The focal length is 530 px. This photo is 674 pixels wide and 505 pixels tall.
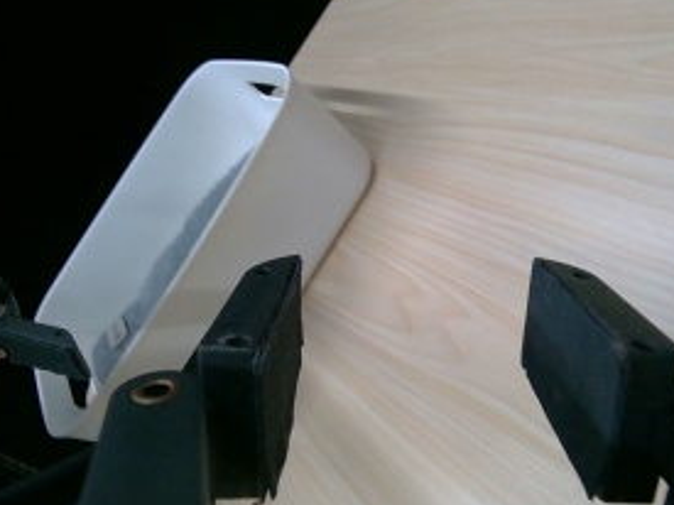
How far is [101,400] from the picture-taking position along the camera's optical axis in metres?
0.31

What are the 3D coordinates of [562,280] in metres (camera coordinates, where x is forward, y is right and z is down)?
(0.087, 0.038, 0.005)

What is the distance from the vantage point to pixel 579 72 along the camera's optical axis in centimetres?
29.8

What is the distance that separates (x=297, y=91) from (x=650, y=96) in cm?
19.5

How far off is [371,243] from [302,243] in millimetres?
46

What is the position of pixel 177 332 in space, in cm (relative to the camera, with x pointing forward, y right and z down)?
(32.2, -9.5, 4.8)

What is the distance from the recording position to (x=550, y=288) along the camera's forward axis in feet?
0.30

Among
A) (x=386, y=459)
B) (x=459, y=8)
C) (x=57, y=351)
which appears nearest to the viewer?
(x=57, y=351)

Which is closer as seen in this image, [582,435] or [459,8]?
[582,435]

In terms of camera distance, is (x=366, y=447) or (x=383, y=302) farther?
(x=383, y=302)

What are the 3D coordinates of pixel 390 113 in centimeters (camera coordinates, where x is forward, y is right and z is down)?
(41.0, 4.2, -10.7)

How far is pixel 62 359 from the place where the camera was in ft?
0.76

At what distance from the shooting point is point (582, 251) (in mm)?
248

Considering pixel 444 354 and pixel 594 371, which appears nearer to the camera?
pixel 594 371

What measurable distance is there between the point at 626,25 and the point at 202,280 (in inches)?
11.13

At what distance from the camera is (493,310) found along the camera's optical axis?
0.27 m

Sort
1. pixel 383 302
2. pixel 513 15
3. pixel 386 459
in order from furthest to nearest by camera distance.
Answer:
pixel 513 15, pixel 383 302, pixel 386 459

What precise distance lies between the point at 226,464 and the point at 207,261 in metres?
0.25

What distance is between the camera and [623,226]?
23.9 centimetres

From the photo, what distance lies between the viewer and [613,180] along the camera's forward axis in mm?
253

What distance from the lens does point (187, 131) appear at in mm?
480

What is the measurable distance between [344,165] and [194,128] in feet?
0.61

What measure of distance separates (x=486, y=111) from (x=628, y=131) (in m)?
0.10
